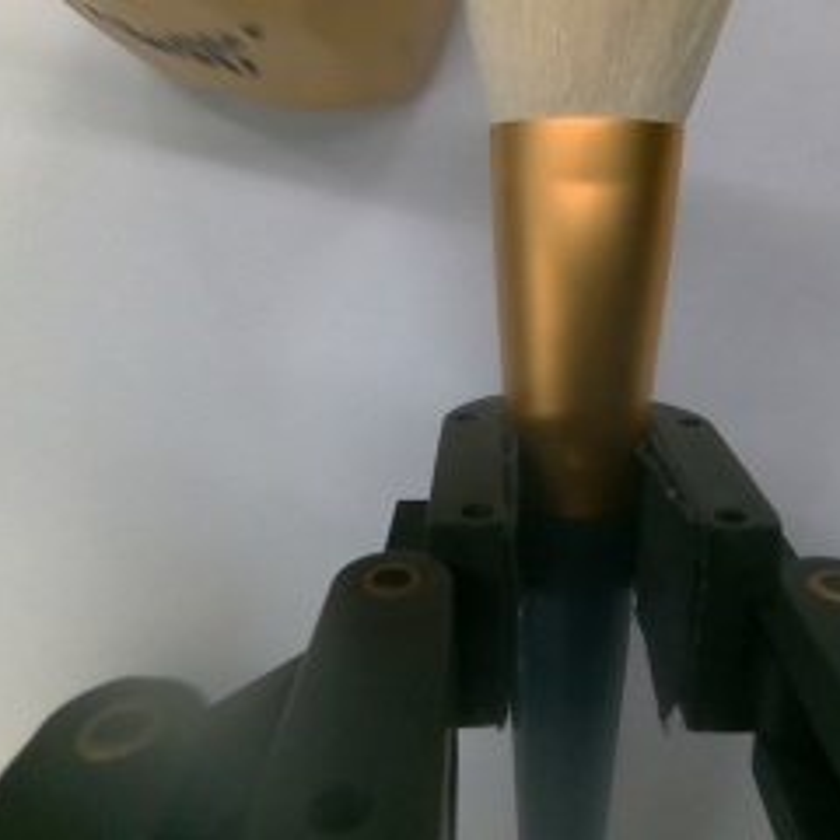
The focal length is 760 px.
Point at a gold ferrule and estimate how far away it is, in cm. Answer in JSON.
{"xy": [582, 166], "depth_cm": 7.0}
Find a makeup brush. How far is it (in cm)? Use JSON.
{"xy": [593, 61], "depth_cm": 6.8}
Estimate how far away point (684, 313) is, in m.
0.15
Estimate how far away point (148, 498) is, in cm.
16.6
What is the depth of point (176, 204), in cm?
16.7
